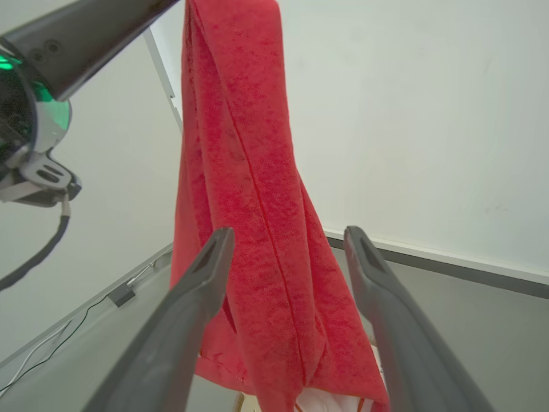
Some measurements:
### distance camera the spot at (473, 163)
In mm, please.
It's roughly 515 millimetres from the lens.

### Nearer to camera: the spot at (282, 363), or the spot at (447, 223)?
The spot at (282, 363) sits closer.

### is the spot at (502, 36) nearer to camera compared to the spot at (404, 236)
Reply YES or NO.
YES

